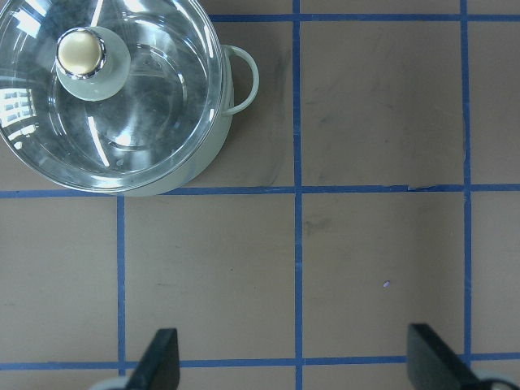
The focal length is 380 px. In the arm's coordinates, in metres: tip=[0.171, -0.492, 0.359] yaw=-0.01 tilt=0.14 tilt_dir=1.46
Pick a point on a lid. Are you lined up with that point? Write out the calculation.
Lid: at (118, 142)
Where the gripper would land: (268, 249)
Offset right in the image: about -0.175 m
Offset up in the image: about 0.134 m
Image right, in the arm's axes = (cos(yaw), sin(yaw)) = (cos(-0.01), sin(-0.01)) = (1.000, -0.010)
Image up, in the arm's axes = (-sin(yaw), cos(yaw)) = (0.010, 1.000)
Move = offset right * image right + offset up * image up = -0.175 * (1.000, -0.010) + 0.134 * (0.010, 1.000) = (-0.174, 0.136) m
Target = tip + move = (0.171, -0.492) + (-0.174, 0.136) = (-0.003, -0.356) m
Distance to move = sqrt((-0.174)^2 + 0.136^2) = 0.221 m
Lined up (within 0.02 m)? 0.221 >= 0.02, so no
